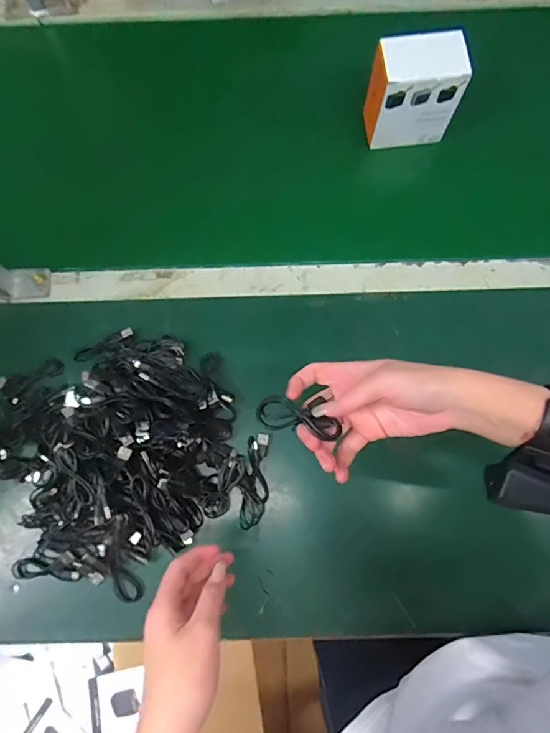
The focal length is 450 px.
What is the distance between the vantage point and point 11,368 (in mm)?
561

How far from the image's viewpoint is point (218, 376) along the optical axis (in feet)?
1.811

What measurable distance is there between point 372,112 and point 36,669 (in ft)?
2.866

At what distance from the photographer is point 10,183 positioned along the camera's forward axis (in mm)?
644

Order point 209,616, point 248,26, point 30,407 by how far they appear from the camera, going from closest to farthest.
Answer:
point 209,616 → point 30,407 → point 248,26

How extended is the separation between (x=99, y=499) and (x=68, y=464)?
2.18 inches

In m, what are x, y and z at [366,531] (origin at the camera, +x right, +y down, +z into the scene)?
(0.105, 0.190, 0.525)

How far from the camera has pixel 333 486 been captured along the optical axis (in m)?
0.534

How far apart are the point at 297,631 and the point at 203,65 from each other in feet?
2.548

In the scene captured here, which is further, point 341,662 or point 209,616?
point 341,662

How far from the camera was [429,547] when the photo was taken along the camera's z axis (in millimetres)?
518

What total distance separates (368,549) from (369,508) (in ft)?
0.150

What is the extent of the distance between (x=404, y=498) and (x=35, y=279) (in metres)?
0.532

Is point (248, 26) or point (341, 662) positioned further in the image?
point (248, 26)

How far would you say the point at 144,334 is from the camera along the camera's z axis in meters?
0.571

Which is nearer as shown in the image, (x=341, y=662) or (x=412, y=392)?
(x=412, y=392)

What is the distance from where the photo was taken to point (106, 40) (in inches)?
26.54

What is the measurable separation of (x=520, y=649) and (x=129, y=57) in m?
0.892

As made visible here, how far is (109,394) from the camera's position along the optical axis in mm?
488

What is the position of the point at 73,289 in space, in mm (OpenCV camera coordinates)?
(-259, -100, 585)

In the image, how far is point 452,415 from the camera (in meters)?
0.347

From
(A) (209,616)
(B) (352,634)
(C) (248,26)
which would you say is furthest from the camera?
(C) (248,26)

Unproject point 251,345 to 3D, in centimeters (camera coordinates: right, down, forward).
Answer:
(-3.1, -2.7, 58.5)
